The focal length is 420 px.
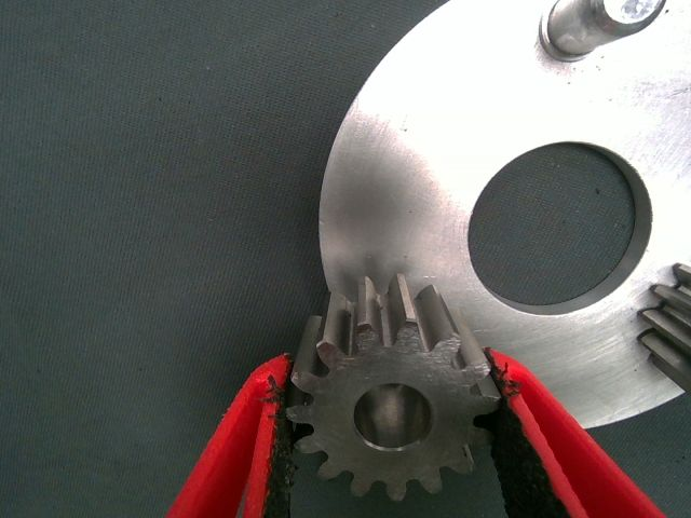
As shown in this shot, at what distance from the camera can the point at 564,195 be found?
114mm

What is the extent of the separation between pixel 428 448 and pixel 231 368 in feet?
0.253

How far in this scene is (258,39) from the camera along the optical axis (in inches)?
4.15

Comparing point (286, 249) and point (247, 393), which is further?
point (286, 249)

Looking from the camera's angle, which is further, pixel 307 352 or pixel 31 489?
pixel 31 489

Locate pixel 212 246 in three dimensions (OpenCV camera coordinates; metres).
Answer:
(-0.041, -0.006, 0.124)

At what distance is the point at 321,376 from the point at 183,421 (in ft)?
0.303

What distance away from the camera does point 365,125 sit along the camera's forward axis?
0.105 metres

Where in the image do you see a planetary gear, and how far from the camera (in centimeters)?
[394,416], 8.6 centimeters

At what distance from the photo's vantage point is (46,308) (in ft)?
0.439

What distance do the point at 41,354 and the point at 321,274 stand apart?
0.332 ft

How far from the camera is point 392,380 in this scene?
3.04 inches

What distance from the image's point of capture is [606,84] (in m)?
0.099

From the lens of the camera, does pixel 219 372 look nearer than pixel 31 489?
Yes

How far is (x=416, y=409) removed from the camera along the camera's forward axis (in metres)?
0.085

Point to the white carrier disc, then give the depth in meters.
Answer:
(420, 205), 0.111 meters

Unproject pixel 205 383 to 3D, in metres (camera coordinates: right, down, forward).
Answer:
(-0.048, 0.039, 0.140)

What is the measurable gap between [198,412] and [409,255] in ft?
0.302

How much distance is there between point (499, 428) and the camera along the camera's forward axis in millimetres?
80
